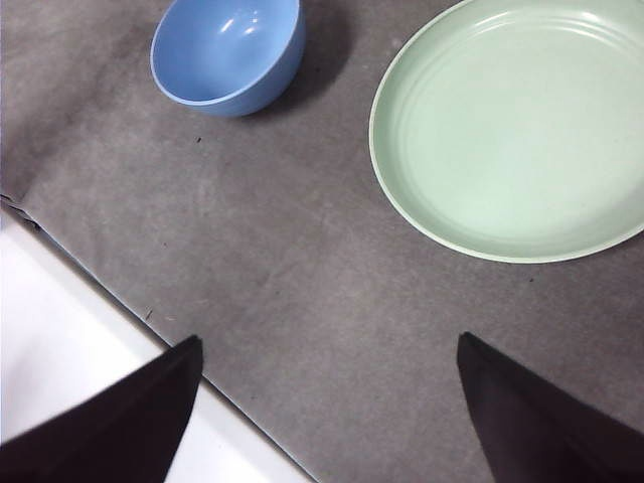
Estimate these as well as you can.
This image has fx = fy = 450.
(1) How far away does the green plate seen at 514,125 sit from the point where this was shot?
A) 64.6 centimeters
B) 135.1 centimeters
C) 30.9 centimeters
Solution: C) 30.9 centimeters
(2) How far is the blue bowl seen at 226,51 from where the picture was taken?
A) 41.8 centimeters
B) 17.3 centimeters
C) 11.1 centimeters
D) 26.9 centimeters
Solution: A) 41.8 centimeters
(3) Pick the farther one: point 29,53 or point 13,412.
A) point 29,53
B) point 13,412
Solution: A) point 29,53
